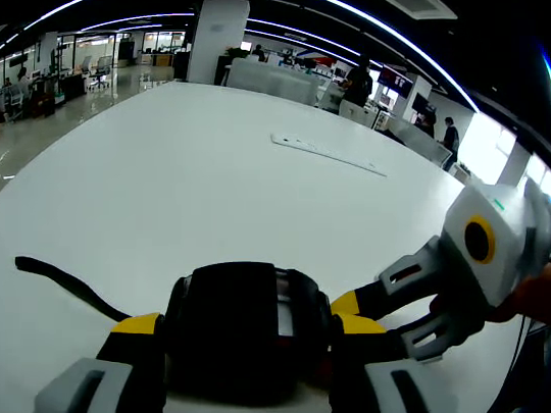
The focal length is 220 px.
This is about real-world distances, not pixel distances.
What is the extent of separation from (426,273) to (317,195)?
207 mm

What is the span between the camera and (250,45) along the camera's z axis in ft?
15.528

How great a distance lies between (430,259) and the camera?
0.428 ft

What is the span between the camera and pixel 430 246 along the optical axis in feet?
0.452

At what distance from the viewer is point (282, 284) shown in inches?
3.29

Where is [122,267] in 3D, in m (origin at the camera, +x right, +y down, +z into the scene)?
(-0.128, 0.051, 0.142)

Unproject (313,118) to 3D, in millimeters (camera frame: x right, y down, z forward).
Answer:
(144, -322, 734)

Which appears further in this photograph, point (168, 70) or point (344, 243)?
point (168, 70)

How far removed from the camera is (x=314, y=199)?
30.3 cm

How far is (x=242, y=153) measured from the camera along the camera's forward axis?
1.152 ft

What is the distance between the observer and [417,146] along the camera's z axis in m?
1.533

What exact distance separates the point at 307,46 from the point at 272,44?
974 mm

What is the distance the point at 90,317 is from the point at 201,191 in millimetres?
188

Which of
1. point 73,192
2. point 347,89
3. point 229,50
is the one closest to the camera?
point 73,192

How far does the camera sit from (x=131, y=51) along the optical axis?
3.660 metres

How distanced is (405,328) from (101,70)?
19.663ft

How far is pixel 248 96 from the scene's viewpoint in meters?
0.770

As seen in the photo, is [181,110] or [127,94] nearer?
[181,110]

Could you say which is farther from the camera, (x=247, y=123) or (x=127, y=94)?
(x=127, y=94)

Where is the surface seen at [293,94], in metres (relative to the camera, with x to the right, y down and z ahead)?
(0.094, -0.538, 0.925)

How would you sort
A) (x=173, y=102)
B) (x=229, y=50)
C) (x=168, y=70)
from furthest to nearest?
(x=168, y=70)
(x=229, y=50)
(x=173, y=102)

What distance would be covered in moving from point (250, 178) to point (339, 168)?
21.1 cm

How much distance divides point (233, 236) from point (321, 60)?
6492 mm
